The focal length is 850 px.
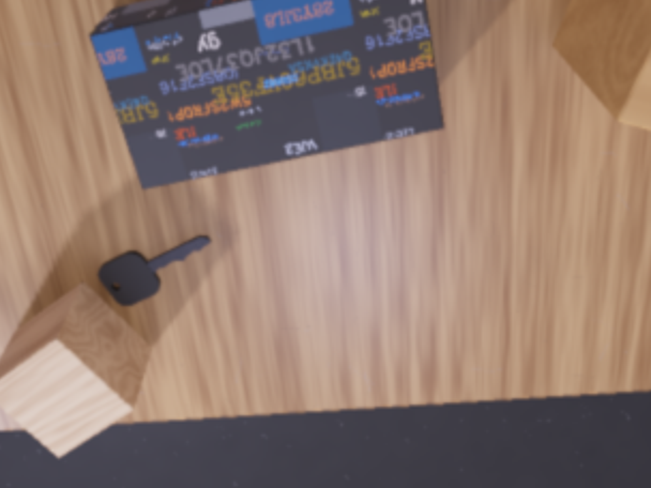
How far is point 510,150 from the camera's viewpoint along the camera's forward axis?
13.88 inches

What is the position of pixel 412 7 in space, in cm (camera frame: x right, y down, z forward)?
(2.8, -7.8, 28.6)

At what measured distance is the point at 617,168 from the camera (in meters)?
0.36

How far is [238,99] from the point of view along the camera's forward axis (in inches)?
11.83

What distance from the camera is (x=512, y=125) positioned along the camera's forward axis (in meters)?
0.35

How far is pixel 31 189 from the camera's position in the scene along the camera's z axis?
1.180ft

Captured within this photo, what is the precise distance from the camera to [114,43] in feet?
0.95

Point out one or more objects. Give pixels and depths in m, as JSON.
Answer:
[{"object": "cube", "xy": [69, 371], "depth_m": 0.348}, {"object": "box", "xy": [273, 65], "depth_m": 0.295}, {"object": "key", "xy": [142, 270], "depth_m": 0.375}]

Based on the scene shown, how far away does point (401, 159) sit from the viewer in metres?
0.35

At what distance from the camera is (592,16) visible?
0.981 ft
